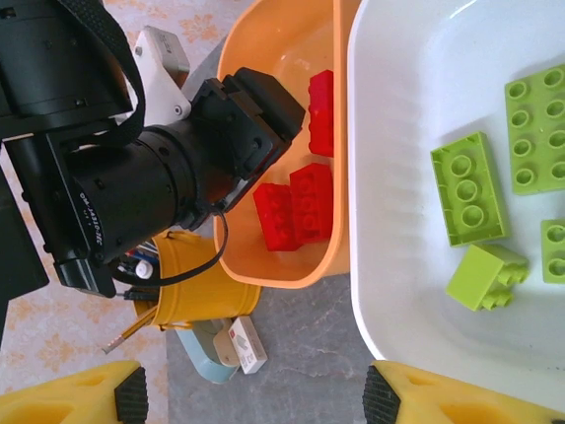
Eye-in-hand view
With columns numbered from the left edge, is the column shift that would bring the lime green lego located at (471, 199) to the centre negative or positive?
A) negative B) positive
A
To slide the white container located at (432, 64) away from the centre of the photo, which side of it should you push on, right or left?
A) left B) right
A
